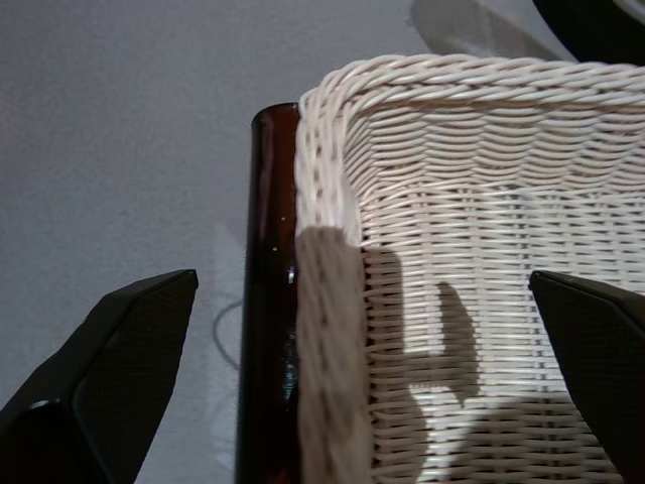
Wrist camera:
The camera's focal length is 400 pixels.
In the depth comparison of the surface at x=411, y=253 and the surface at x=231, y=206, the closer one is the surface at x=411, y=253.
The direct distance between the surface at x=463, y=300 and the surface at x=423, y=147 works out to 3 in.
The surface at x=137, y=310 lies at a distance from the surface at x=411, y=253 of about 5 in.
